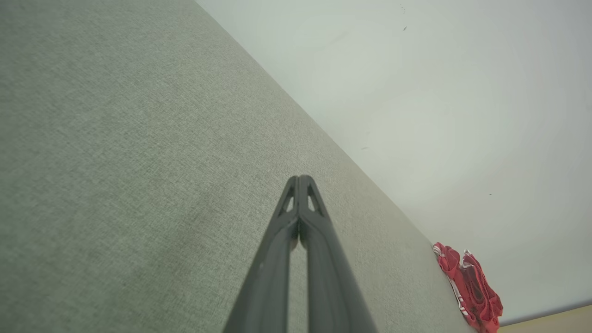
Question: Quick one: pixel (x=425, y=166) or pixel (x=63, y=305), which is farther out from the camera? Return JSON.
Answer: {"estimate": "pixel (x=425, y=166)"}

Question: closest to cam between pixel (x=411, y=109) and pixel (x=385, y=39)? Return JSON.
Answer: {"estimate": "pixel (x=385, y=39)"}

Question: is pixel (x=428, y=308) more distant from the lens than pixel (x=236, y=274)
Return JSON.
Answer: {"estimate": true}

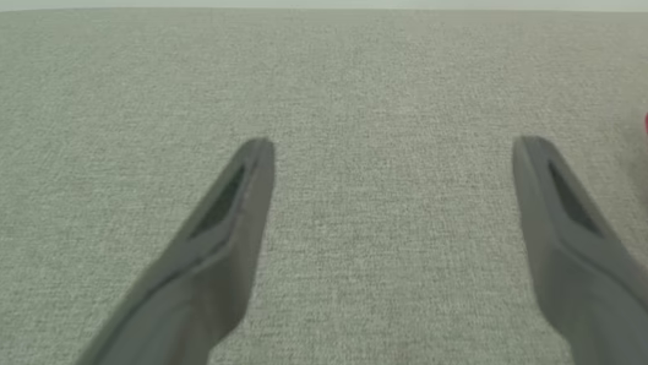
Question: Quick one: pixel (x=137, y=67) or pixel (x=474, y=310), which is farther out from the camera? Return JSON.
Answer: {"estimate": "pixel (x=137, y=67)"}

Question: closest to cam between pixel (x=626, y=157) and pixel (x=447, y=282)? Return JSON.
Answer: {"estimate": "pixel (x=447, y=282)"}

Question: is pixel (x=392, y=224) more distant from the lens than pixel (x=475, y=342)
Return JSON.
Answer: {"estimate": true}

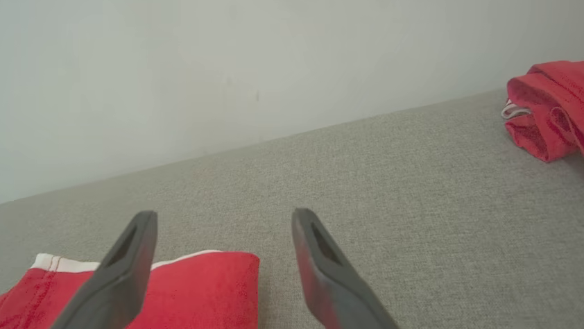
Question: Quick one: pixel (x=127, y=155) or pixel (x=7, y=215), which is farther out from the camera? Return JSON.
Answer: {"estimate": "pixel (x=127, y=155)"}

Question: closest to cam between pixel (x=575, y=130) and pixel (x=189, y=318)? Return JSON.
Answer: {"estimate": "pixel (x=189, y=318)"}

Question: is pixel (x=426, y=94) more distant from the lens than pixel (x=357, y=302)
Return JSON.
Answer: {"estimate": true}

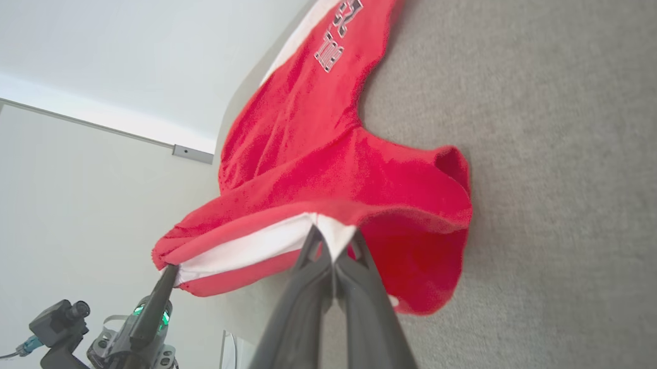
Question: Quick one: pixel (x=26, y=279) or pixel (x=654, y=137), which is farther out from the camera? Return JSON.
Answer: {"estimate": "pixel (x=26, y=279)"}

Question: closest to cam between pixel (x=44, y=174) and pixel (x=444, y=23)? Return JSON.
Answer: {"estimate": "pixel (x=444, y=23)"}

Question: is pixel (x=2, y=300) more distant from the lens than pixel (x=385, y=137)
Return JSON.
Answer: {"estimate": true}

